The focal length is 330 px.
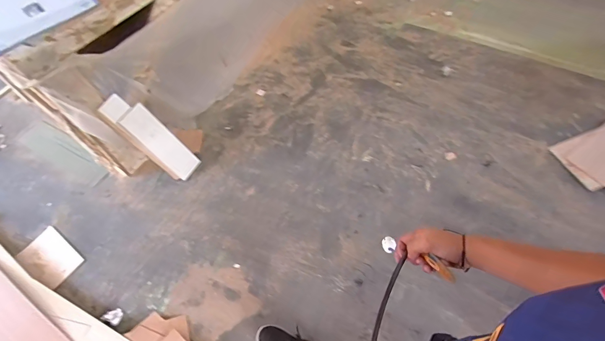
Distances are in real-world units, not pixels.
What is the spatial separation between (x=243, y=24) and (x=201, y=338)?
167.0 centimetres

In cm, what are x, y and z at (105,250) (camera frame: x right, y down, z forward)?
(-90.1, 36.7, 149.2)

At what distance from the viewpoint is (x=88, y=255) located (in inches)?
58.68

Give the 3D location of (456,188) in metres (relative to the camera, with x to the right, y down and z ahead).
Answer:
(0.749, 0.089, 1.593)

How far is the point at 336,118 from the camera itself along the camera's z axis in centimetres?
185.8

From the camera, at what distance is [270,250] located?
1.452 meters

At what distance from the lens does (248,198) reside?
5.155 ft

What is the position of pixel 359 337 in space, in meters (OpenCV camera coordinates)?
(0.223, 0.646, 1.270)

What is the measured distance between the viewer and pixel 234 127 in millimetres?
1874

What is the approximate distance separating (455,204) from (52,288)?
1.860 meters

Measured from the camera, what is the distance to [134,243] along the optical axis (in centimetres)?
150.7

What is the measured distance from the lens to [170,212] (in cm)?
158.4

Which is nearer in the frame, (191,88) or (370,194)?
(370,194)

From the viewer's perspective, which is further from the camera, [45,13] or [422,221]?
[422,221]

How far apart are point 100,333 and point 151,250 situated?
359mm

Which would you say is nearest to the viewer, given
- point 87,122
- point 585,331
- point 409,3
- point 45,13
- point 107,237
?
point 585,331

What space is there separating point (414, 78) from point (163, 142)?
4.805 feet

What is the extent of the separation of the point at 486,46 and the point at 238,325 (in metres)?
2.121

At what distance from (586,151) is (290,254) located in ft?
5.322

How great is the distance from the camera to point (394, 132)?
1.787 meters

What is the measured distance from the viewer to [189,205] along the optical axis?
1.613m

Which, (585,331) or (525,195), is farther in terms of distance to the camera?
(525,195)

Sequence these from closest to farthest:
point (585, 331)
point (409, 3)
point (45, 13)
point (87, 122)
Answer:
point (585, 331), point (45, 13), point (87, 122), point (409, 3)
